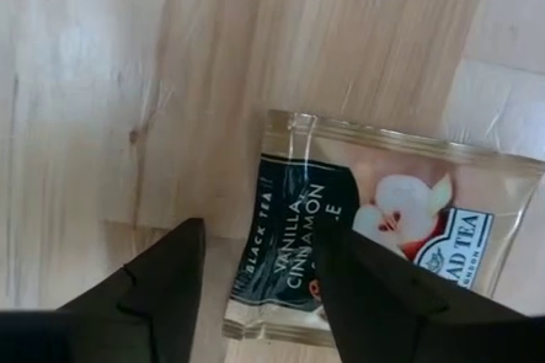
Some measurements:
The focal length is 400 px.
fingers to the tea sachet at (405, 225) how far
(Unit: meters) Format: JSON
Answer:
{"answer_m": 0.038}
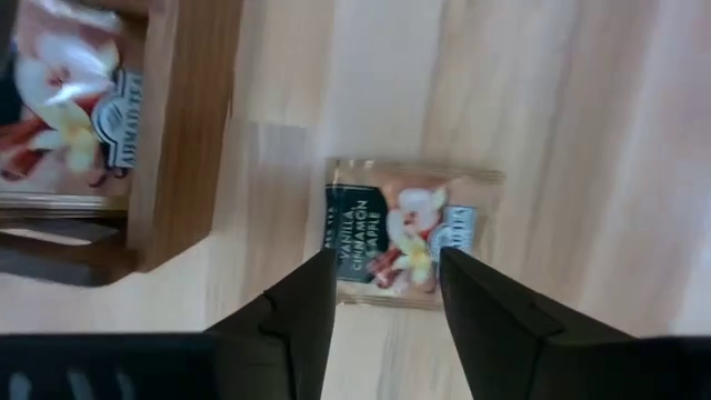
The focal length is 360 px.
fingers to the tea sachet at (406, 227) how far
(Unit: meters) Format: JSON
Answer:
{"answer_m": 0.053}
